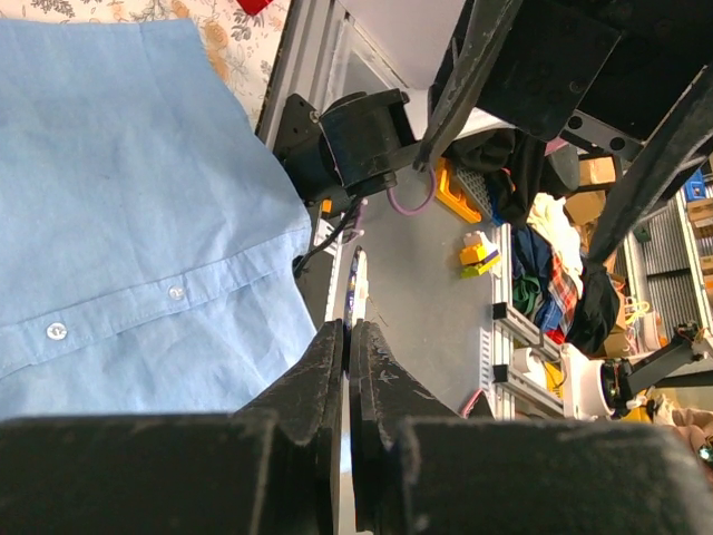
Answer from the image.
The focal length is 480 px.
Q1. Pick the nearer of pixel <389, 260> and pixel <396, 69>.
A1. pixel <389, 260>

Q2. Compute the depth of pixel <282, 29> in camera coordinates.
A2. 57.2 centimetres

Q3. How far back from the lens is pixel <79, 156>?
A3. 34.9 centimetres

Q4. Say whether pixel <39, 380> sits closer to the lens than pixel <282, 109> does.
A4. yes

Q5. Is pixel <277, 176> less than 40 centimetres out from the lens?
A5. no

